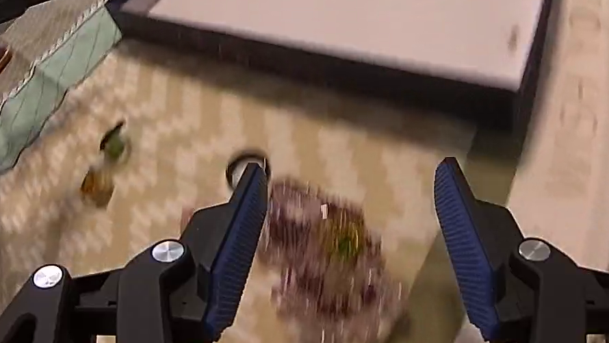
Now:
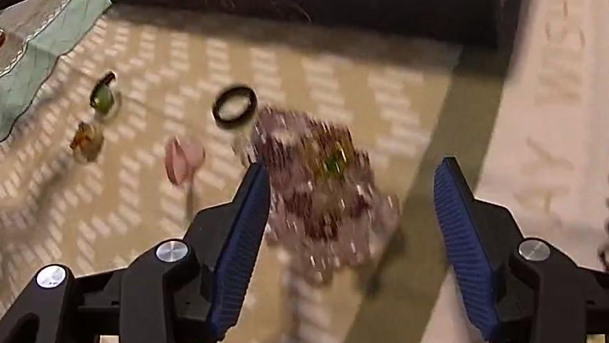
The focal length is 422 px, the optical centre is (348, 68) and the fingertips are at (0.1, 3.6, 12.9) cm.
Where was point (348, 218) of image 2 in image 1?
[358, 297]
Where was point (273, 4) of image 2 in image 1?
[288, 63]
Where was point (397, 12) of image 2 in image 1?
[413, 85]
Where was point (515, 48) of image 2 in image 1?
[529, 132]
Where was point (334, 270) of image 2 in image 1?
out of view
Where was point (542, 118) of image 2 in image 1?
[549, 209]
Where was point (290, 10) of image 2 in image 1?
[305, 70]
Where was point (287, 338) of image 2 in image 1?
out of view
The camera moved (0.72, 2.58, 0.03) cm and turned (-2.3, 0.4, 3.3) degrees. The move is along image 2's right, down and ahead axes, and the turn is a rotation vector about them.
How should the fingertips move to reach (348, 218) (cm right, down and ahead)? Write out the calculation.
In image 1: (358, 297)
Lens distortion: too large to triangulate
Estimated depth: about 14.1 cm
Right of the camera: about 0.0 cm
Down from the camera: about 5.2 cm
From the fingertips = (right, down, depth) - fingertips = (0.0, 5.2, 14.1) - (0.1, 3.6, 12.9) = (-0.1, 1.6, 1.2) cm
Between the fingers? no
